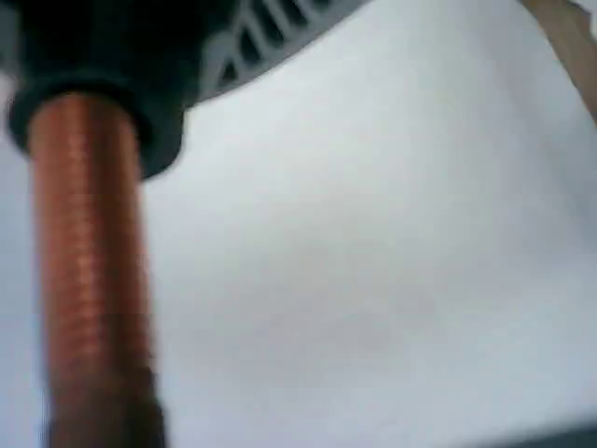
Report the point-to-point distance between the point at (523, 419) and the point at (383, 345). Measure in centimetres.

7.3 centimetres or so.

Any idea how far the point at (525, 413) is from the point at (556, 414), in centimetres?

Somewhere around 1.4 centimetres.

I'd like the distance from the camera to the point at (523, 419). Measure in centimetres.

Approximately 20.2 centimetres.

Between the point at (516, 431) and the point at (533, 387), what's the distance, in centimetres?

I get 2.3 centimetres.

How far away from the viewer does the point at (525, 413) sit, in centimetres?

Estimated at 20.4 centimetres.

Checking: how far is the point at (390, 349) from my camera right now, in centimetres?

About 22.9 centimetres.

